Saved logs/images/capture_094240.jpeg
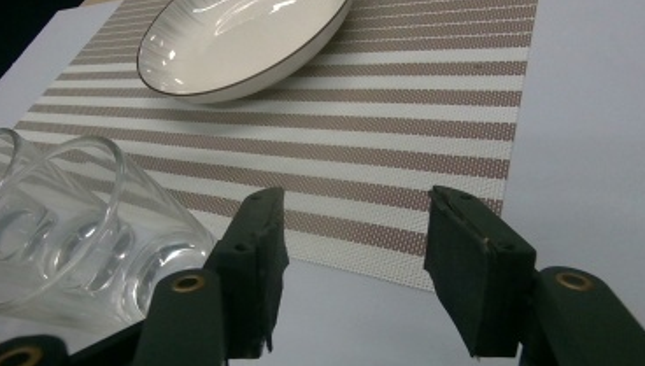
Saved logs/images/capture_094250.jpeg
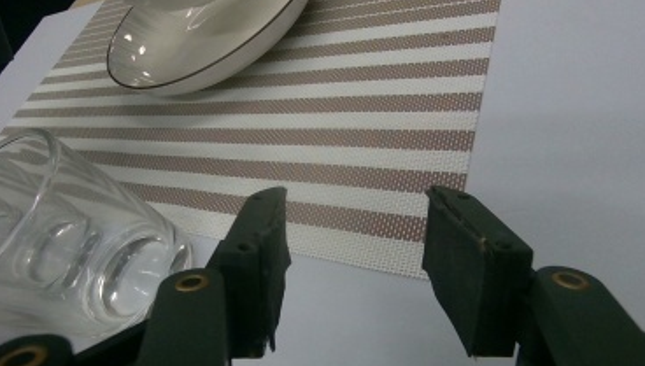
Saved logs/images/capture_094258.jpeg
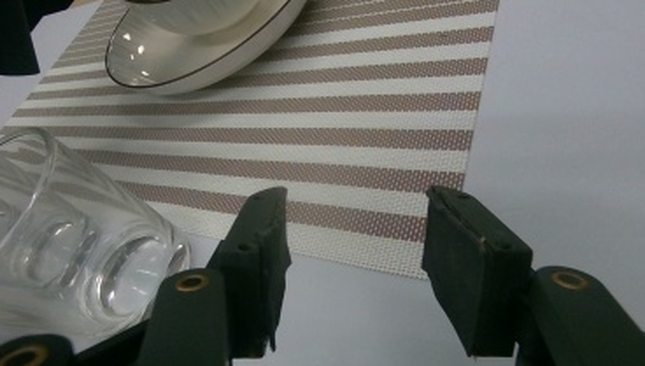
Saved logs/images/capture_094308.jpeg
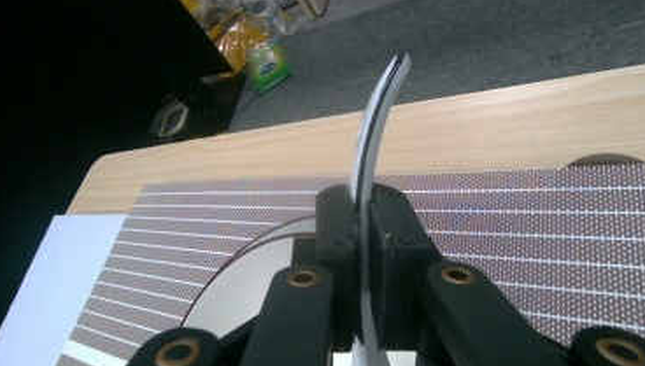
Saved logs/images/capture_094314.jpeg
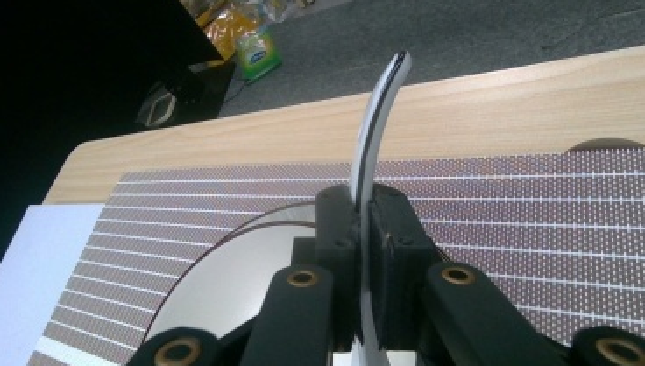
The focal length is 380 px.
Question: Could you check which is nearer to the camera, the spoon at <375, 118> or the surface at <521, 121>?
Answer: The spoon at <375, 118>.

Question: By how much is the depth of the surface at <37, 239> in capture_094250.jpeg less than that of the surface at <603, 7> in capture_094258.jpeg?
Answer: 4.4 cm.

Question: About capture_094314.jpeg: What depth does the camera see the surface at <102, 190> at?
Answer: Approx. 39.9 cm.

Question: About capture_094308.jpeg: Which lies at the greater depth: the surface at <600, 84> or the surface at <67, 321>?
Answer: The surface at <67, 321>.

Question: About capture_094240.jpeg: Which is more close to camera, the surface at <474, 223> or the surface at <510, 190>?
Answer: The surface at <474, 223>.

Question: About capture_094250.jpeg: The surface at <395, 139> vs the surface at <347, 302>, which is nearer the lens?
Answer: The surface at <347, 302>.

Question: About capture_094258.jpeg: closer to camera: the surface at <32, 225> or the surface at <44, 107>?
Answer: The surface at <32, 225>.

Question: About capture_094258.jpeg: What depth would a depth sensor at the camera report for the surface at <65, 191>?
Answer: Approx. 14.2 cm.

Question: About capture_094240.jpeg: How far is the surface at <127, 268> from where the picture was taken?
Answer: Approx. 20.1 cm.

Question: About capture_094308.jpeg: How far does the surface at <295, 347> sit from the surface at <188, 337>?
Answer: Approx. 1.8 cm.

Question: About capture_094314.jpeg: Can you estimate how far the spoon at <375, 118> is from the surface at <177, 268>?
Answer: Approx. 21.4 cm.

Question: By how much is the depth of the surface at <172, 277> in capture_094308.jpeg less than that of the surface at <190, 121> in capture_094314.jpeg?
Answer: 120.3 cm.

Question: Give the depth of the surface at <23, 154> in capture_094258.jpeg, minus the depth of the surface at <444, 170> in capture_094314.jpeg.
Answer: -4.4 cm.

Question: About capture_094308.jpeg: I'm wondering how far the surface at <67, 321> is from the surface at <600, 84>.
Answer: Approx. 44.9 cm.

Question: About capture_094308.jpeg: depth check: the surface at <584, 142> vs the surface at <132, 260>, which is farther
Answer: The surface at <132, 260>.

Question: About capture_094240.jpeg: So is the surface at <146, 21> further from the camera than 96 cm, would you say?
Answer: No.

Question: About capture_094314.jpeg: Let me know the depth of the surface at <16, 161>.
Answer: Approx. 97.4 cm.

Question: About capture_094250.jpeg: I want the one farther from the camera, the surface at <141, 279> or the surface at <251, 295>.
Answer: The surface at <141, 279>.

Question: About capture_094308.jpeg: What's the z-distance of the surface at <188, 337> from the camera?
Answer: Approx. 5.9 cm.

